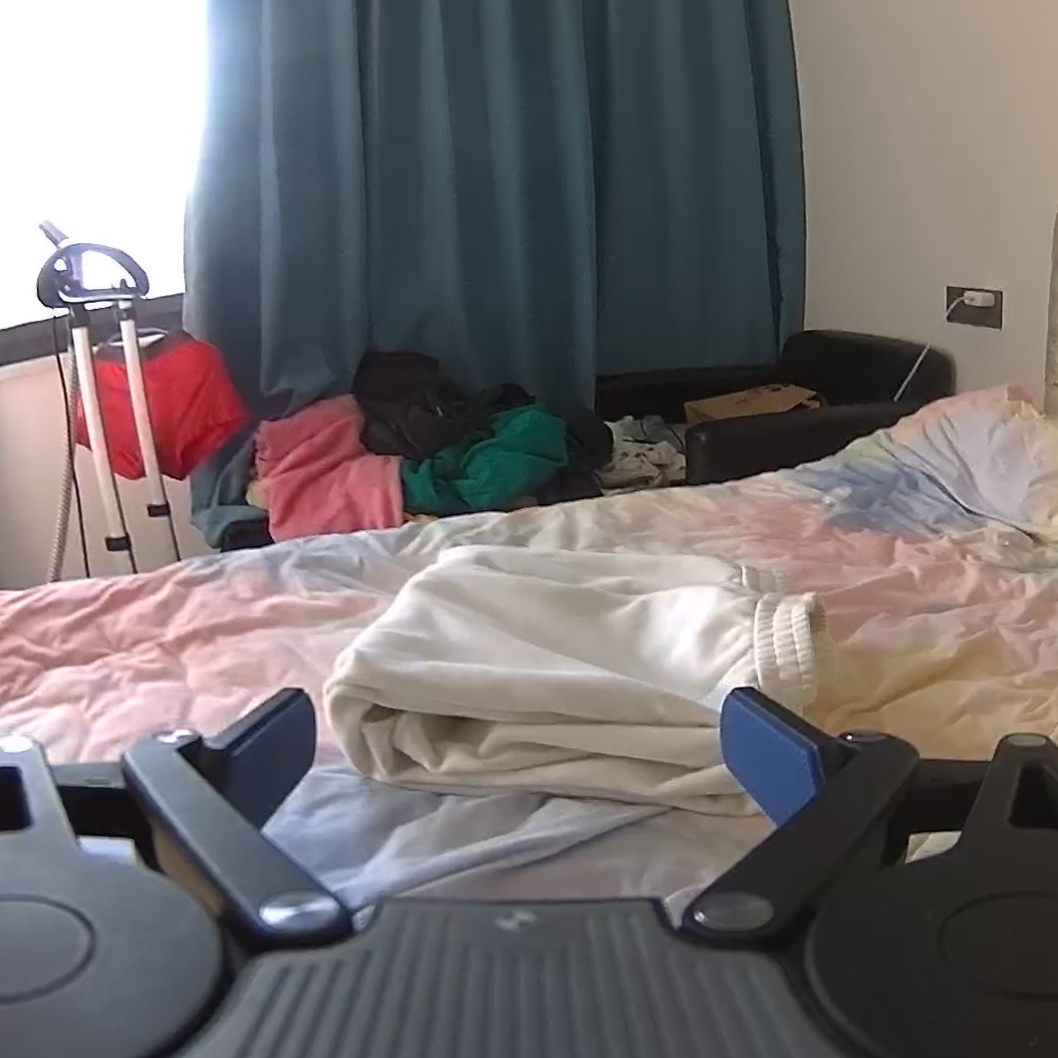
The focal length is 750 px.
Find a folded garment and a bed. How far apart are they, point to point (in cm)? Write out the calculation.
Folded garment: at (558, 661), depth ≈ 47.7 cm
Bed: at (1005, 602), depth ≈ 60.2 cm
Gap across the image ≈ 44.0 cm
Depth gap = 60.2 - 47.7 = 12.5 cm
Straight-line distance = √(gap across the image² + depth gap²) = √(44.0² + 12.5²) = 45.7 cm
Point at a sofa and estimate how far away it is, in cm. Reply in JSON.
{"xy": [856, 360], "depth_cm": 165.9}
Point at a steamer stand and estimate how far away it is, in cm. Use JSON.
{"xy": [142, 406], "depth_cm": 129.6}
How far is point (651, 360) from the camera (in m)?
1.878
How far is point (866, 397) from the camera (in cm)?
157.3
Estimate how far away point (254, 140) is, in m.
1.467
